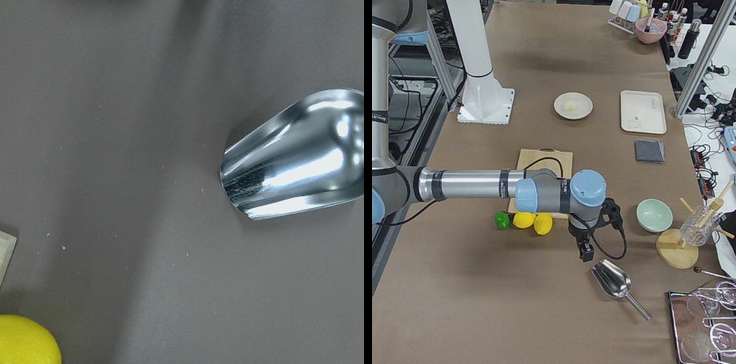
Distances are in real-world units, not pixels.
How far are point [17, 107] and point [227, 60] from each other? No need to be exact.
20 centimeters
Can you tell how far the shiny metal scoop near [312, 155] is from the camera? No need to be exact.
31 centimeters
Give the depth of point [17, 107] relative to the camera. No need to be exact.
34 centimeters
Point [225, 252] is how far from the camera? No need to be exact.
33 centimeters
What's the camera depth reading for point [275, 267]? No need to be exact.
33 centimeters
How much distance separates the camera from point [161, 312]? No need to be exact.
33 centimeters
